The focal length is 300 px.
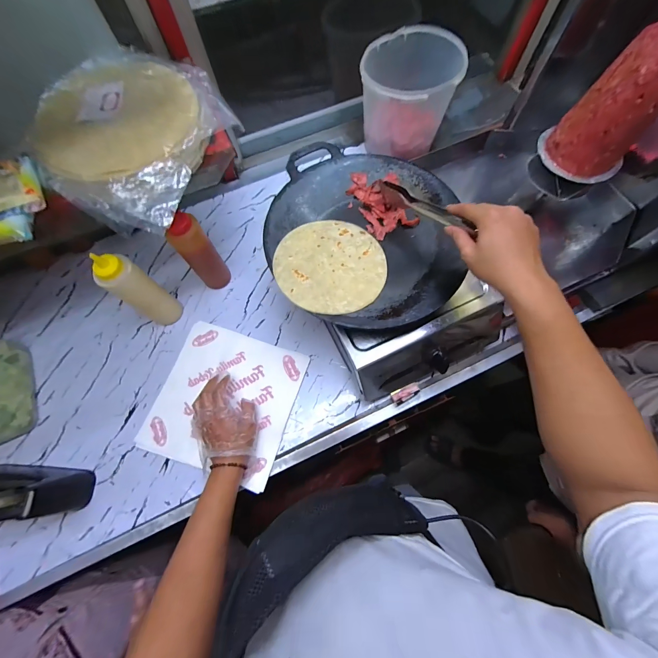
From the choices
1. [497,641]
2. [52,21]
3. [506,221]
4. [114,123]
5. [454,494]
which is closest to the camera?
[497,641]

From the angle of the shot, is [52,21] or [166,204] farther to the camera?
[52,21]

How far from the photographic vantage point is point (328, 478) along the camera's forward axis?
36.20 inches

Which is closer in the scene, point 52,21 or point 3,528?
point 3,528

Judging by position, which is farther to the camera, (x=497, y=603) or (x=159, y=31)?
(x=159, y=31)

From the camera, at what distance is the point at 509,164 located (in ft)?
2.603

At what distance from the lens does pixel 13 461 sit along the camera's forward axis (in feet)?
1.801

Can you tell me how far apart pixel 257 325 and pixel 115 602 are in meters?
0.547

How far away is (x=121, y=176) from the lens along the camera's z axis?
363mm

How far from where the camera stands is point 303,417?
0.550 metres

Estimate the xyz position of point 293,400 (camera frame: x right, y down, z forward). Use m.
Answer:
(-0.067, 0.136, 0.560)

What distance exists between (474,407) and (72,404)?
1.446 m

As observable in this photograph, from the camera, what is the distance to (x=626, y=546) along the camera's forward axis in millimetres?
243

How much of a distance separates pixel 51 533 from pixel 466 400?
1.437m

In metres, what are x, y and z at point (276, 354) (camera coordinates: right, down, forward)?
(-0.104, 0.050, 0.585)

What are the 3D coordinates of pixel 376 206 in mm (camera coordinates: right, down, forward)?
(83, -215, 522)

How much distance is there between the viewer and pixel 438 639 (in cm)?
21.6

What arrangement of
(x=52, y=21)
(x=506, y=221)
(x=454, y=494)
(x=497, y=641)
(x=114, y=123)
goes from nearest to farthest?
1. (x=497, y=641)
2. (x=506, y=221)
3. (x=114, y=123)
4. (x=52, y=21)
5. (x=454, y=494)

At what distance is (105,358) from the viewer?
1.966 ft

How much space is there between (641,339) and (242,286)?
97.3 centimetres

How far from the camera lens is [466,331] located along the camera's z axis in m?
0.800

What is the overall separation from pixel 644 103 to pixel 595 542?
0.552 metres

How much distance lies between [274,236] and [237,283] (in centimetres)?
20.2
